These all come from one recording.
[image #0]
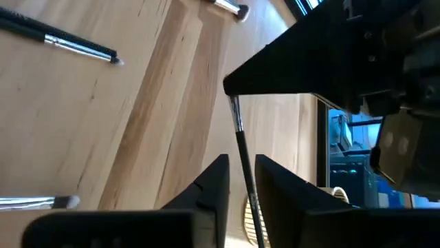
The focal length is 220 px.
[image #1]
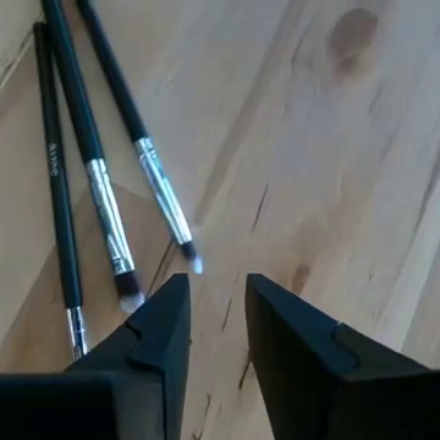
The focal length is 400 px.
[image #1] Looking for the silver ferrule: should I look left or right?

left

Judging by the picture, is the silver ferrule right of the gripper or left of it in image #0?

left

